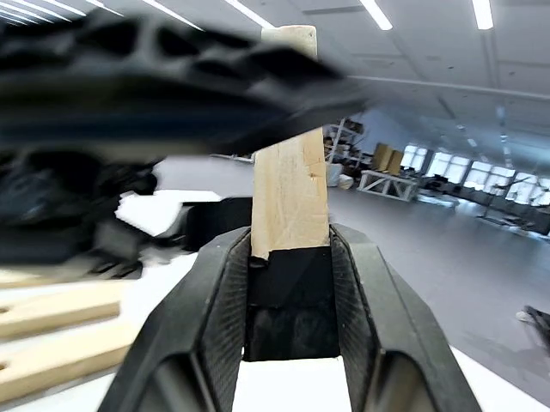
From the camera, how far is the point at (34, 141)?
2.5 inches
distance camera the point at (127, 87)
2.5 inches
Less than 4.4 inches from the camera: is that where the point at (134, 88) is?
yes
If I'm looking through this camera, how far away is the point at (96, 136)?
2.5 inches
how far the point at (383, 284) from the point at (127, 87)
3.1 inches
